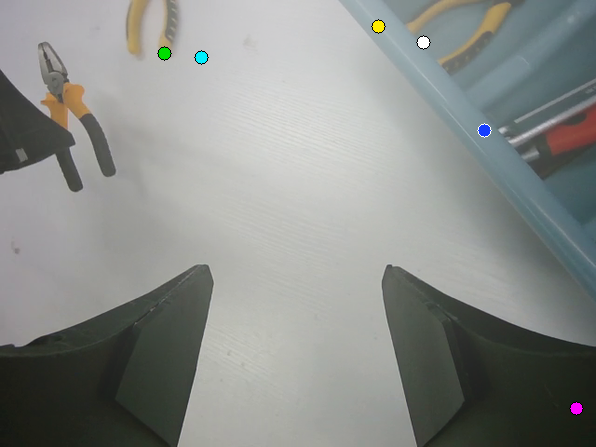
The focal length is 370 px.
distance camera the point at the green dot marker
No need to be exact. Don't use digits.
thirty-eight centimetres
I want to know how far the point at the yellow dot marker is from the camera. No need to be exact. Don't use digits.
twenty-three centimetres
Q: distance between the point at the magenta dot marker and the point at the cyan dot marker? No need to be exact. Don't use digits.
forty centimetres
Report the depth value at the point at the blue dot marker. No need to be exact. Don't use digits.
twenty-two centimetres
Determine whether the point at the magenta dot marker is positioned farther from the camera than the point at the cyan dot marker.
nope
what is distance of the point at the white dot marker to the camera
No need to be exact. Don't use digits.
thirty-one centimetres
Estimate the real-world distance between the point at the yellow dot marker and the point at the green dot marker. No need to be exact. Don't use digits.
twenty-four centimetres
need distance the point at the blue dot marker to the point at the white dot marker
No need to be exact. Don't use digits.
fourteen centimetres
